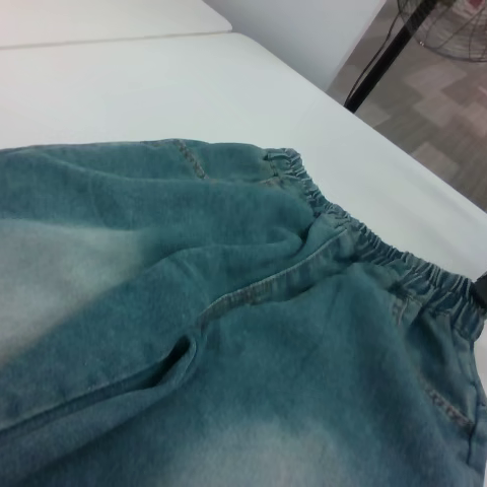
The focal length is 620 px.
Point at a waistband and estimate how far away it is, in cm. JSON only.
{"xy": [443, 291], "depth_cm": 50.8}
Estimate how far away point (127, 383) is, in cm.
29.7
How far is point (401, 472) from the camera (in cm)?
35.5
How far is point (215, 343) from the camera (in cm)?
36.2
